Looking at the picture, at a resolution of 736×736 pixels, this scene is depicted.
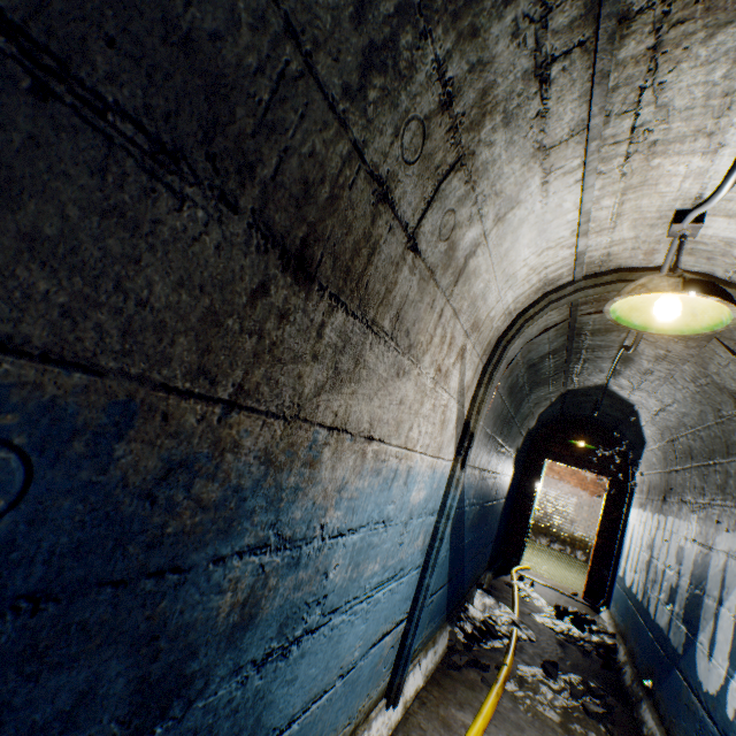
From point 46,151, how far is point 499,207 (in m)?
1.51

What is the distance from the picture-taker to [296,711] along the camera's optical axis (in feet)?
4.15

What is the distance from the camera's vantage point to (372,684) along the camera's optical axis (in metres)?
1.93

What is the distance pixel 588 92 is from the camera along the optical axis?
1250 millimetres

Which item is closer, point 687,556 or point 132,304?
point 132,304

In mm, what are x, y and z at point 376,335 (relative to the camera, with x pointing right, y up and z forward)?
(28, 106, 1188)

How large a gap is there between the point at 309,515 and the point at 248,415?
17.6 inches

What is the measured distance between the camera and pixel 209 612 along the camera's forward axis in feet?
2.68

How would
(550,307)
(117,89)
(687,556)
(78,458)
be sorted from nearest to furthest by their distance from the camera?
1. (117,89)
2. (78,458)
3. (550,307)
4. (687,556)

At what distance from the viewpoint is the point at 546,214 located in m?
1.75

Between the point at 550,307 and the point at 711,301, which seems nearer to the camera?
the point at 711,301

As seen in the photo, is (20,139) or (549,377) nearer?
(20,139)

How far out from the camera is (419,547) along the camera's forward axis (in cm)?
214

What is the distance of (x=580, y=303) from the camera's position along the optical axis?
2705 millimetres

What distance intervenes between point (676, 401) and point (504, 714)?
310 cm

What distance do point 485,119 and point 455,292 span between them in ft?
2.18

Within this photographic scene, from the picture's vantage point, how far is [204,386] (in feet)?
2.23

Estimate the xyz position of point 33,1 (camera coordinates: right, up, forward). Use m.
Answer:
(-0.36, 0.40, 0.40)

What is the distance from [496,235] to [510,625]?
433cm

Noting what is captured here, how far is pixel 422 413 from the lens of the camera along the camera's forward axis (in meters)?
1.71

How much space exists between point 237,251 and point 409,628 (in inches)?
94.7

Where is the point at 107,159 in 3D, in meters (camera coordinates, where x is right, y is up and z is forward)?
(-0.34, 0.27, 0.48)

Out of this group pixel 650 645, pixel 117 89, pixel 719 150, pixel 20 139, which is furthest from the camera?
pixel 650 645
